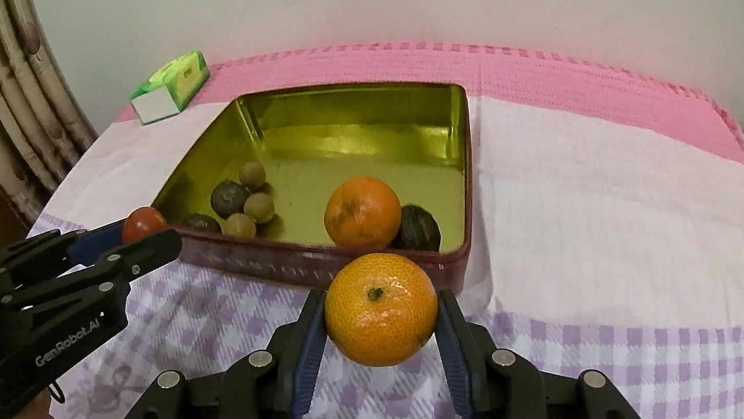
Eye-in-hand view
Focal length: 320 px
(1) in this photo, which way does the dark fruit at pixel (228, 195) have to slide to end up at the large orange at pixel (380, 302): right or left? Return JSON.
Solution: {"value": "right"}
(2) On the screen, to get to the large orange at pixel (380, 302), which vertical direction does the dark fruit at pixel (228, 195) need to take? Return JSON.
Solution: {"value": "down"}
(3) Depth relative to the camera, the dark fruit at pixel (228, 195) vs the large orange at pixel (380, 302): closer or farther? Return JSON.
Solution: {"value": "farther"}
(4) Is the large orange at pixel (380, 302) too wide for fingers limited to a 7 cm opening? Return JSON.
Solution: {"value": false}
